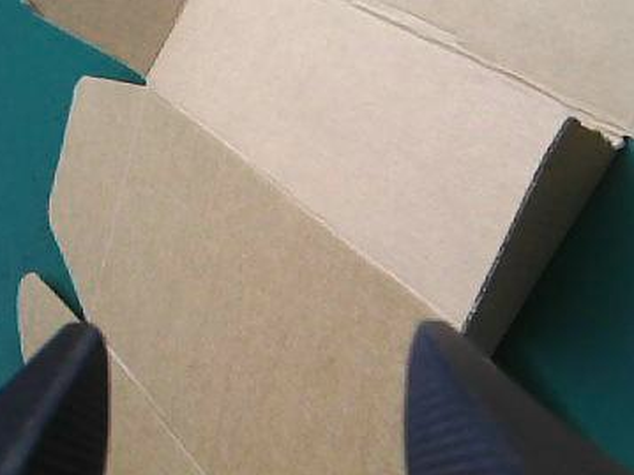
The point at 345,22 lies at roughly 43.1 cm from the camera.
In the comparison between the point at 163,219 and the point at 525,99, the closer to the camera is the point at 525,99.
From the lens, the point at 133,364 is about 55.4 cm away.
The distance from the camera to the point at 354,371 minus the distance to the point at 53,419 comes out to 33.0 cm.
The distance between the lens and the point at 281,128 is 45.6 cm.
